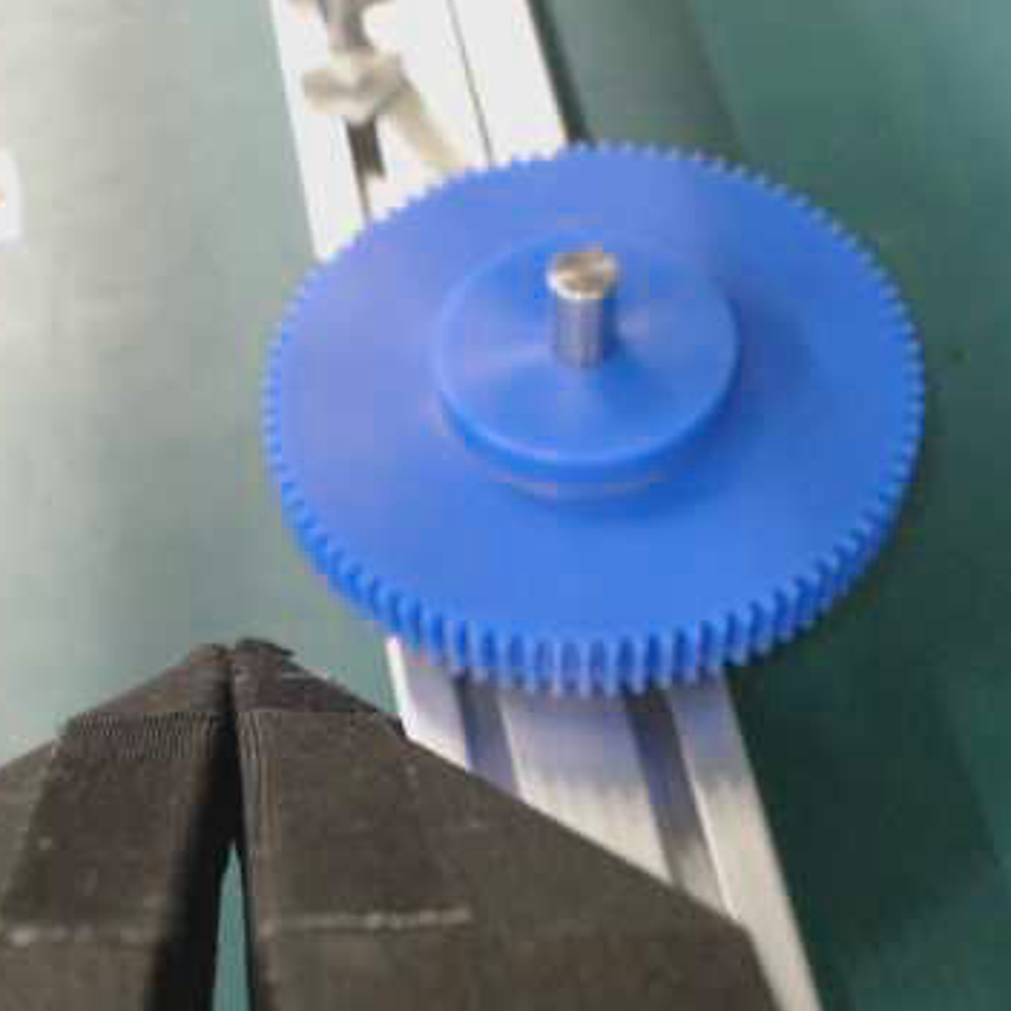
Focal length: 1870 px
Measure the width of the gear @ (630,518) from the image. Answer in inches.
Somewhere near 4.6 in.
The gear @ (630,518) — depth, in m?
It's about 0.324 m away.
